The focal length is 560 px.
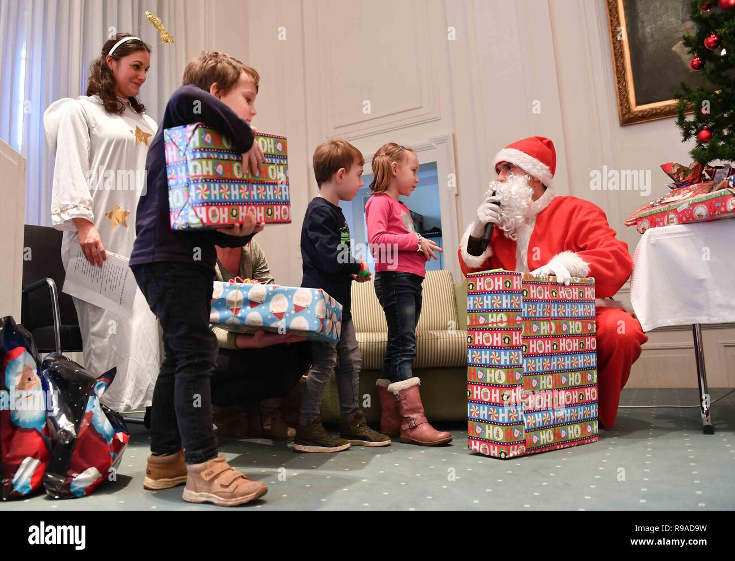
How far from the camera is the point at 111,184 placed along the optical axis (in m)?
2.19

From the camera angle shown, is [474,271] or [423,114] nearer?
[474,271]

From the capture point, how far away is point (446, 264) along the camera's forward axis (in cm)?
393

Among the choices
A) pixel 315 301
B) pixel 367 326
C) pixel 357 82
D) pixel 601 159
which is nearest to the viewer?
pixel 315 301

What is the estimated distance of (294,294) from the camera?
169 centimetres

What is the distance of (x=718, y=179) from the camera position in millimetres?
1963

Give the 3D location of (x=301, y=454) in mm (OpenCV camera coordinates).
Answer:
(-213, 564, 1816)

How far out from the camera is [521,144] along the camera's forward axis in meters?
2.32

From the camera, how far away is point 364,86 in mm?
4316

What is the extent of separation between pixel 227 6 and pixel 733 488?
4691mm

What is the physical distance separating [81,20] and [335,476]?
3451 mm

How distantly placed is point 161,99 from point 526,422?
3.64m

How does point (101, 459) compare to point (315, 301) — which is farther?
point (315, 301)

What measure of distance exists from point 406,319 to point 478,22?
273 cm

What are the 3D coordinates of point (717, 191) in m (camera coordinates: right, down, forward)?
(1.13, -0.29, 1.81)

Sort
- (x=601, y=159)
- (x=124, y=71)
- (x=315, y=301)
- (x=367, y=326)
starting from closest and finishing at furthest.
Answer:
(x=315, y=301) < (x=124, y=71) < (x=367, y=326) < (x=601, y=159)

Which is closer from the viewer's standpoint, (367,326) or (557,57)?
(367,326)

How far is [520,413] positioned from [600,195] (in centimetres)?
228

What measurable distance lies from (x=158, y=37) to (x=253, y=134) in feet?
11.1

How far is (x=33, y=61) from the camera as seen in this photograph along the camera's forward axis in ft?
10.9

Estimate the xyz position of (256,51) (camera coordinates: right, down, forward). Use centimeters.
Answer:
(-94, -194, 473)

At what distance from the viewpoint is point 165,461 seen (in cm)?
142

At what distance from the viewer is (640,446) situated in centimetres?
172
